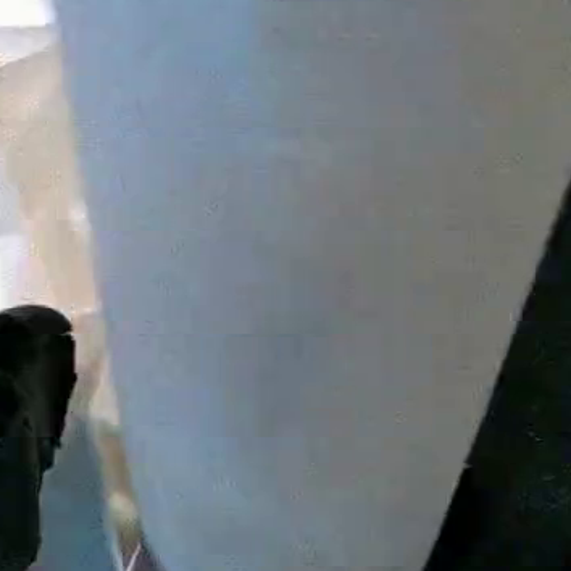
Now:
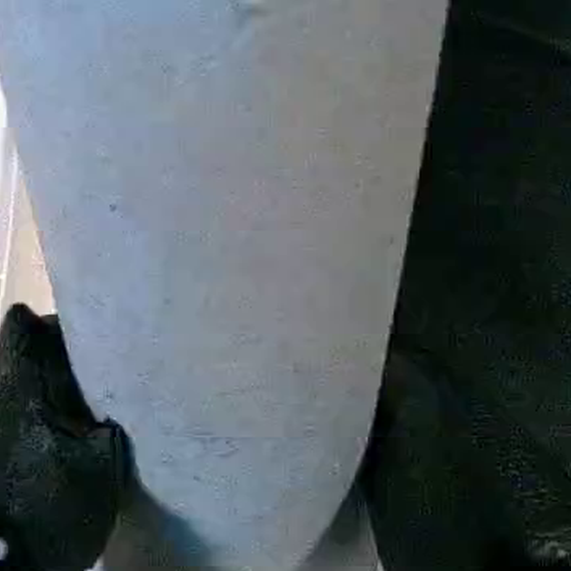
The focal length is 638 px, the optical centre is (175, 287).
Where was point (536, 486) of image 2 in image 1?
on the gripper
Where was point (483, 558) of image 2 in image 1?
on the gripper
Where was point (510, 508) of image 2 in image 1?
on the gripper
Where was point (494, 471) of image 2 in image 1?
on the gripper
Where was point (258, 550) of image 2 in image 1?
out of view
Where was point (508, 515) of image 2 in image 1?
on the gripper
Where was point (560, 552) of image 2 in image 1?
on the gripper
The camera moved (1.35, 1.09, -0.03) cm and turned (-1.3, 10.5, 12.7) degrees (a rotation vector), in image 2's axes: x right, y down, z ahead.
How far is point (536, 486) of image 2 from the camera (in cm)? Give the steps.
In image 1: it moves with the camera, so can't triangulate
Estimated depth ≈ 6.1 cm
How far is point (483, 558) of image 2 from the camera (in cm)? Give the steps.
In image 1: it moves with the camera, so can't triangulate
Estimated depth ≈ 6.2 cm
